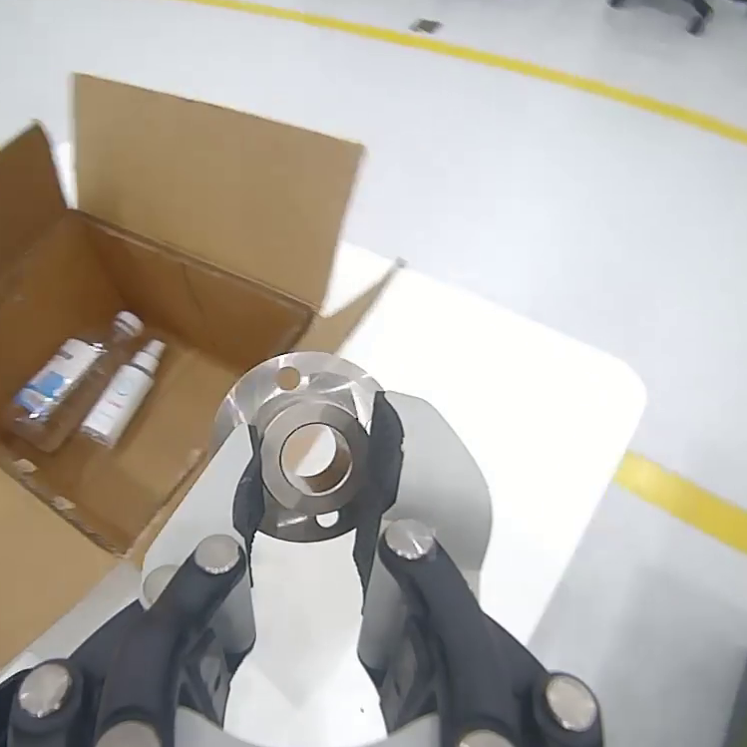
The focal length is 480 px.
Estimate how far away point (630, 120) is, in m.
1.676
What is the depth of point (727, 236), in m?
1.391
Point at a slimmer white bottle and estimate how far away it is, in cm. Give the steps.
Location: (122, 396)
Endpoints: (94, 439), (160, 341)
Span in the image = sqrt((160 - 94)^2 + (439 - 341)^2) = 118 px
True span ≈ 13.7 cm
Distance = focal length * true span / span in the image = 480 * 13.7 / 118 = 55.7 cm
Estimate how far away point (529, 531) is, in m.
0.455
